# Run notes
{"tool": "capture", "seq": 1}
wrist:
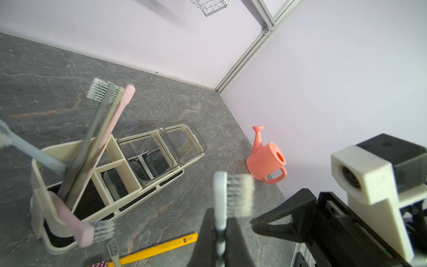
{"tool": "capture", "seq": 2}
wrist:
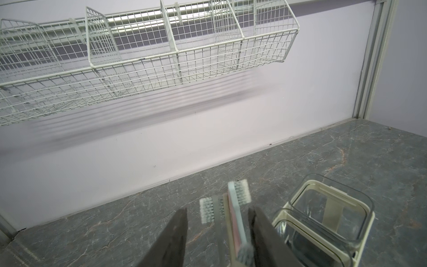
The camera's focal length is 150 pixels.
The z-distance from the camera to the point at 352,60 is 51.3 cm.
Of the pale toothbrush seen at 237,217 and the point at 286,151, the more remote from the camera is the point at 286,151.
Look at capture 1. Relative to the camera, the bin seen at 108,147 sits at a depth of 19.9 cm.
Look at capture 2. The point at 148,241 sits 30.9 cm from the camera.
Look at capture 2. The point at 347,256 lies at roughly 15.2 cm from the camera.
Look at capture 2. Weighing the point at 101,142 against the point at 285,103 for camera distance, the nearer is the point at 101,142.
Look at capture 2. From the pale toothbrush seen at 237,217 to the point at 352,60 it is 69.2 cm.
